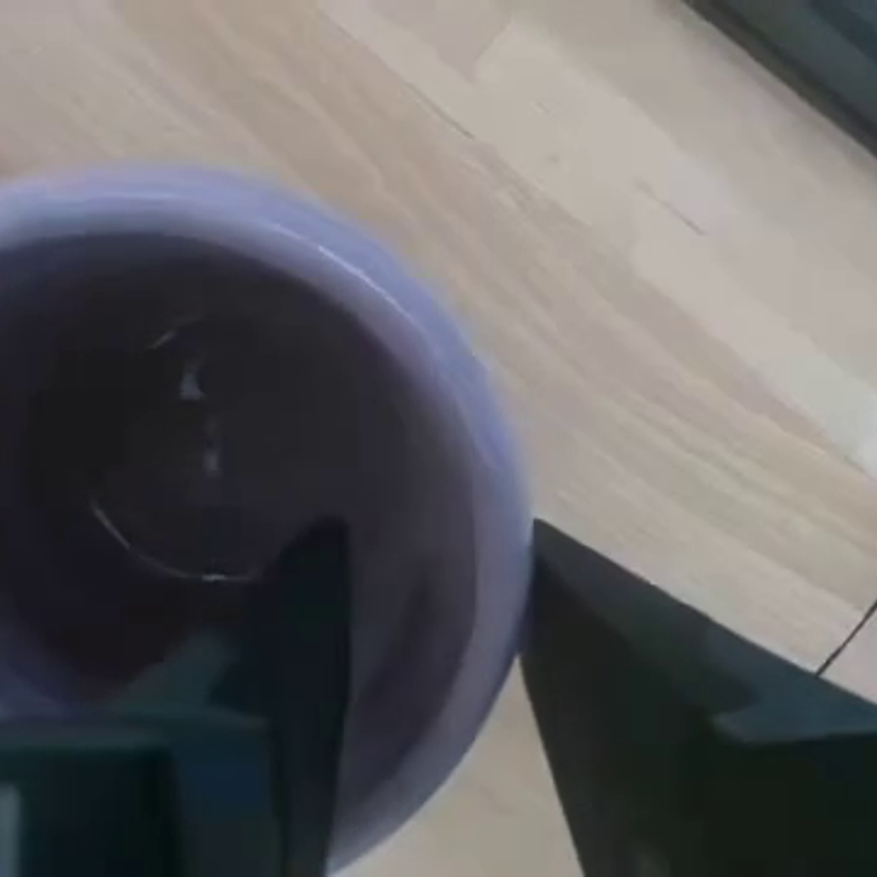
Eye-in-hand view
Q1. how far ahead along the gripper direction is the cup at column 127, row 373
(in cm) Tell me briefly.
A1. The cup at column 127, row 373 is 5.0 cm ahead.

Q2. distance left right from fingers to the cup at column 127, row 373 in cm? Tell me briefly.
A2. Something like 5.4 cm to the left.

